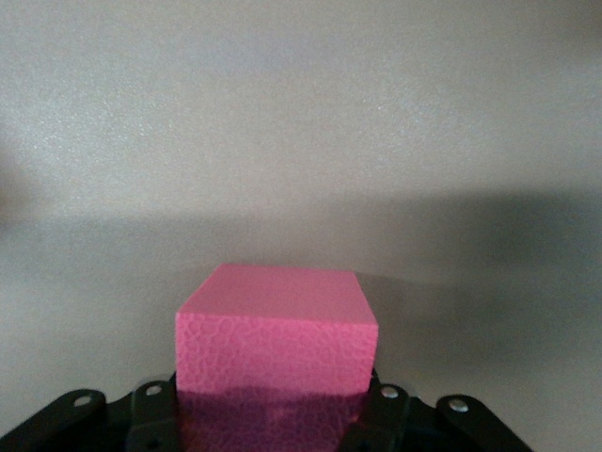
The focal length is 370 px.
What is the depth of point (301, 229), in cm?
15.9
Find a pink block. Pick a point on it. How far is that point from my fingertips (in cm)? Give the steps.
Where the fingertips would meet: at (281, 368), depth ≈ 16.4 cm
Pink block: at (277, 341), depth ≈ 10.9 cm
Ahead = object depth − fingertip depth = 10.9 − 16.4 = -5.5 cm
Right of the fingertips ≈ 0.2 cm
Down from the fingertips ≈ -2.9 cm
Straight-line distance = √(ahead² + right² + down²) = √((-5.5)² + 0.2² + (-2.9)²) = 6.2 cm
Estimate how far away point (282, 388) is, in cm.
11.3
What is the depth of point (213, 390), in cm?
11.3
